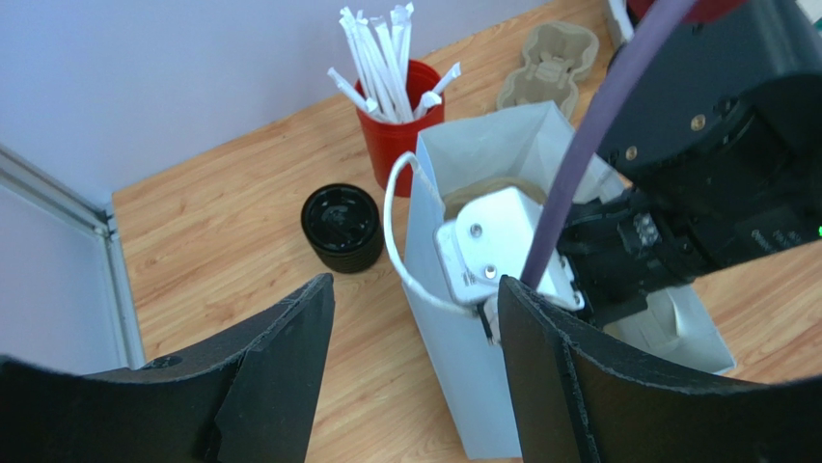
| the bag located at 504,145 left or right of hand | right |
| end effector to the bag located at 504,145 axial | 0.185m |
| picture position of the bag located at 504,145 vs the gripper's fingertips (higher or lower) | higher |
